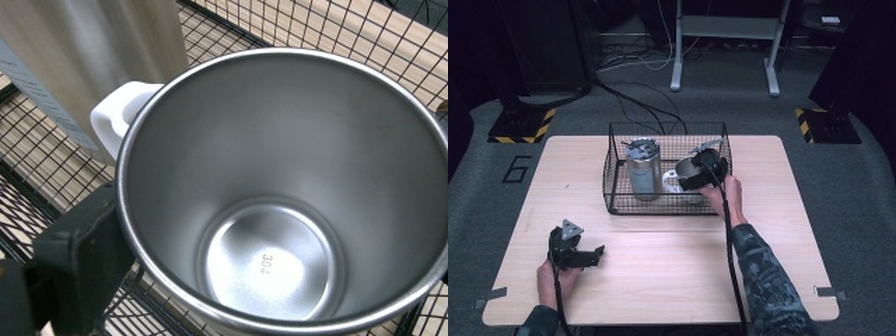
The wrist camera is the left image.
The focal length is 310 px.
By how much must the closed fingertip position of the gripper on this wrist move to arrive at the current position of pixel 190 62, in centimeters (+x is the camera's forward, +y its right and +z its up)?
(14.5, -4.5, 9.5)

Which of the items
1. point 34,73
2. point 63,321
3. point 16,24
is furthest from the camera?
point 34,73

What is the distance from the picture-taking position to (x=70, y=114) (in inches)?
5.92

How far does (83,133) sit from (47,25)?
0.071 metres

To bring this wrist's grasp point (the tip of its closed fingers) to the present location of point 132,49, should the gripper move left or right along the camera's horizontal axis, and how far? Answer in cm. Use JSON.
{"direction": "left", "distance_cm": 5.6}

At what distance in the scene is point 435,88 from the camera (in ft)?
0.772

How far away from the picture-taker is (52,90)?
0.438ft

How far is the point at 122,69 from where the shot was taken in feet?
0.435

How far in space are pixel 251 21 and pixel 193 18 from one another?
0.052 m

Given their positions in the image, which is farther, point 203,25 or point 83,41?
point 203,25

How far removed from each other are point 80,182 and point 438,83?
288mm

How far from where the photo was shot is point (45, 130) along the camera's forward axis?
237mm

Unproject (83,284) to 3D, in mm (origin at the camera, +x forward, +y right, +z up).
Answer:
(63, -28, -23)

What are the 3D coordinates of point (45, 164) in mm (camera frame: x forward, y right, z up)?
(224, -125, 2)

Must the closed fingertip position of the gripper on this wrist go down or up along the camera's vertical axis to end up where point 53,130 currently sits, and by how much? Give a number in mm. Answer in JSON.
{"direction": "up", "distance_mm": 34}

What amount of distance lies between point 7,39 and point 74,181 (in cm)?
12.4

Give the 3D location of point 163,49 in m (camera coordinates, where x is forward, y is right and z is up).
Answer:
(0.145, -0.028, 0.056)

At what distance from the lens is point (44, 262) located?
60mm

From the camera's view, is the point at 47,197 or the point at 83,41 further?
the point at 47,197

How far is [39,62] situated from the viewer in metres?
0.118

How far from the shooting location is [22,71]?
0.126 metres

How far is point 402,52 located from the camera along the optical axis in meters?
0.248

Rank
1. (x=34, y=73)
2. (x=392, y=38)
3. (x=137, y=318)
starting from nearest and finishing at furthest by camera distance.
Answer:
(x=34, y=73)
(x=137, y=318)
(x=392, y=38)

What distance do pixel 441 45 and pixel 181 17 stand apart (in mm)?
234

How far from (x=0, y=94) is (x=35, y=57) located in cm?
16.8

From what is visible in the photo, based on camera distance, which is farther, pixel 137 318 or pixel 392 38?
pixel 392 38

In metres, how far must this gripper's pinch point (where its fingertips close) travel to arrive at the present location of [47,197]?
0.169
